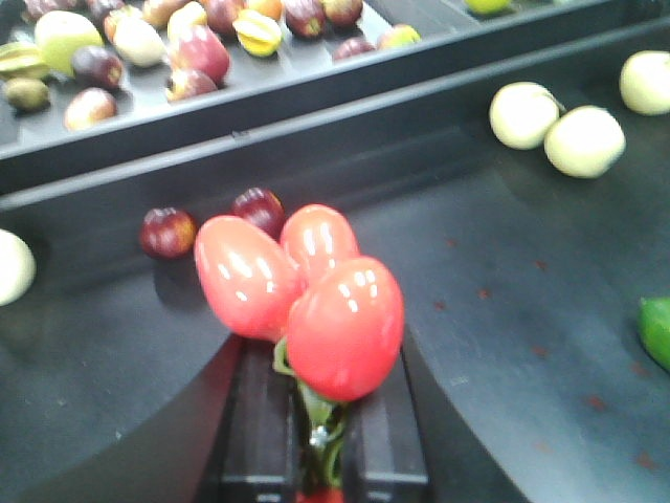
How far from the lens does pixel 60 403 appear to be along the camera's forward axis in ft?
1.639

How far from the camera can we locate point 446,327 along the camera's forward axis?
0.512 metres

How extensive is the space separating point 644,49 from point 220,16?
73.7cm

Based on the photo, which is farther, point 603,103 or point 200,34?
point 200,34

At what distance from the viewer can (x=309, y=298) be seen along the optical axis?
3.70 inches

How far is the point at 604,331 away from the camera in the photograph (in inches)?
19.21

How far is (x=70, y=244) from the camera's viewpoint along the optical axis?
2.181 feet

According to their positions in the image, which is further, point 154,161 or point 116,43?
point 116,43

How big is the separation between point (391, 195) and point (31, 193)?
44.4cm

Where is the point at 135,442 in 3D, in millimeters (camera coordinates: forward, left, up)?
(77, 28, -32)

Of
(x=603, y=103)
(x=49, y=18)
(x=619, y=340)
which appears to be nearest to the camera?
(x=619, y=340)

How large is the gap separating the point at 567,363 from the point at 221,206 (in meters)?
0.445

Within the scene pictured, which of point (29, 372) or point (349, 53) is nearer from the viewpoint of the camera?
point (29, 372)

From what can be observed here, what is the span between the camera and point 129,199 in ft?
2.177

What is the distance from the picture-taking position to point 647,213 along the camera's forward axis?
59.3 cm

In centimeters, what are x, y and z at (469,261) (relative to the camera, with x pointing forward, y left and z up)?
(57.2, -16.3, -3.6)

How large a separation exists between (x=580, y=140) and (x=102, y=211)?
591 mm

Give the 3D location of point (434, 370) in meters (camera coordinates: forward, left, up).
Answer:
(0.483, -0.105, -0.132)

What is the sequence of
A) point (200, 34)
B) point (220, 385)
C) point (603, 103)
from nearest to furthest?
point (220, 385)
point (603, 103)
point (200, 34)

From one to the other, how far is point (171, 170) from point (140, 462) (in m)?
0.618

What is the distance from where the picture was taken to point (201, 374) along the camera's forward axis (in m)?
0.108

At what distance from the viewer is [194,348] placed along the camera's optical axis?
1.731ft

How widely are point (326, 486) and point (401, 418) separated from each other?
24 millimetres
